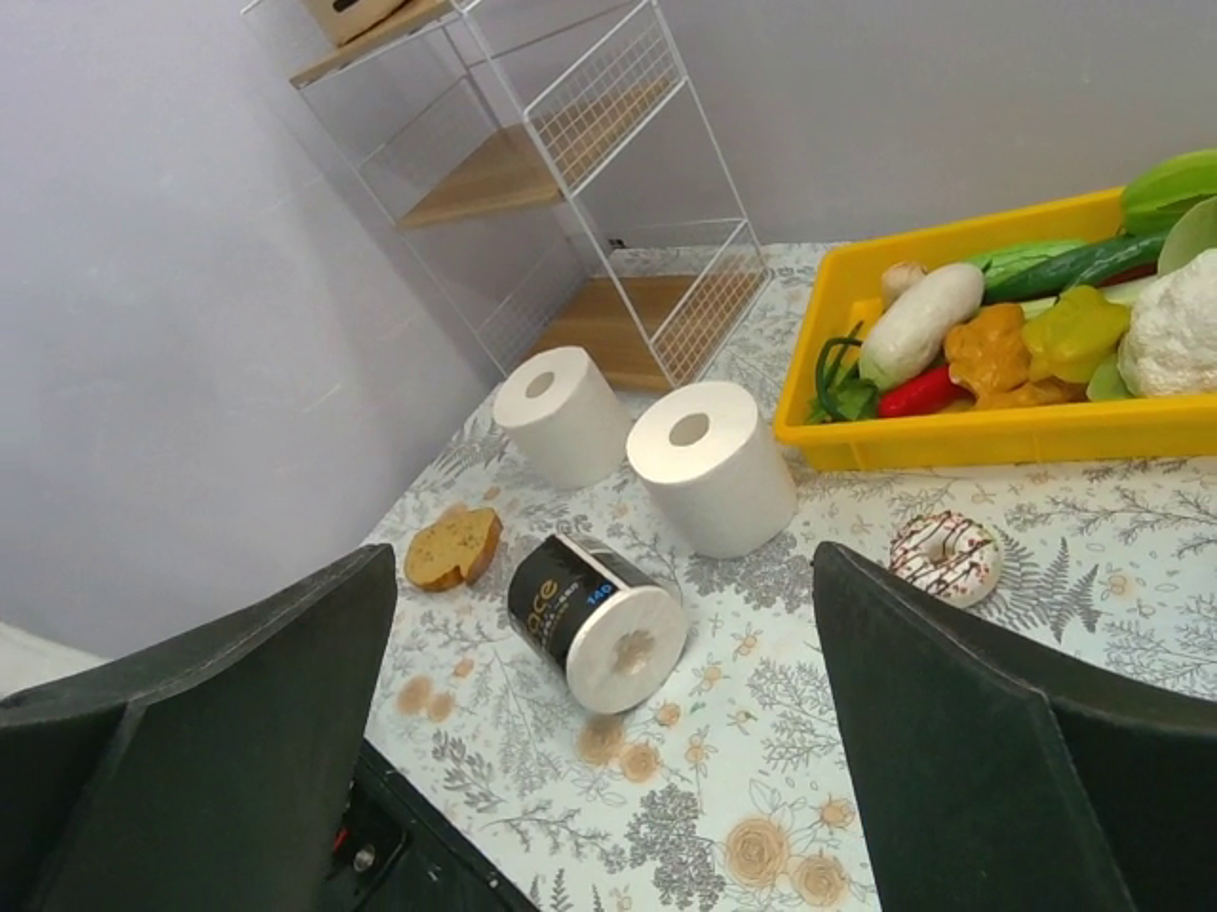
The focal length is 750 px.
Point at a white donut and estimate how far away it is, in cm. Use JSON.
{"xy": [944, 551], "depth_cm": 49.4}
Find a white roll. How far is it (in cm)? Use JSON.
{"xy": [704, 455], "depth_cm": 55.8}
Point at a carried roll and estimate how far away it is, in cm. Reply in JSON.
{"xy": [598, 618], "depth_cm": 50.8}
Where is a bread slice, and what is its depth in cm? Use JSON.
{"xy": [453, 550], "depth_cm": 76.3}
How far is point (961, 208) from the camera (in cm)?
73.2
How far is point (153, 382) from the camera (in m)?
0.756
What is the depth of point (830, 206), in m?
0.825
